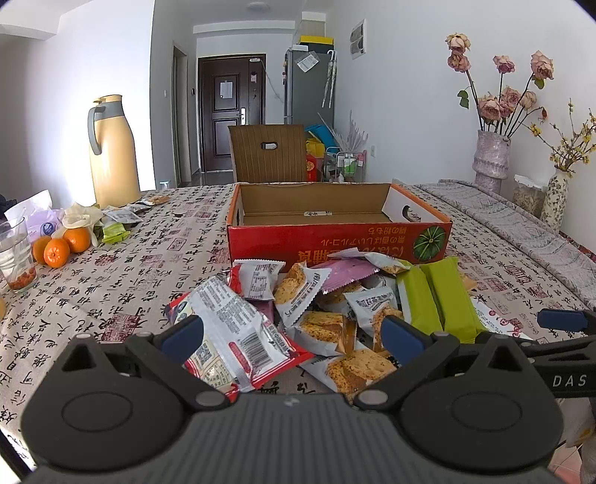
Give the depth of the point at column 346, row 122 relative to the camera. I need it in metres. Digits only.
2.58

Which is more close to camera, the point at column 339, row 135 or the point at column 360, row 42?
point at column 360, row 42

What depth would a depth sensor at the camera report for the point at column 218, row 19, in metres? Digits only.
3.15

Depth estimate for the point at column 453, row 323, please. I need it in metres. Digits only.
0.24

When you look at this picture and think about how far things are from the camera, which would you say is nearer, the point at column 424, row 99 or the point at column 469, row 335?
point at column 469, row 335

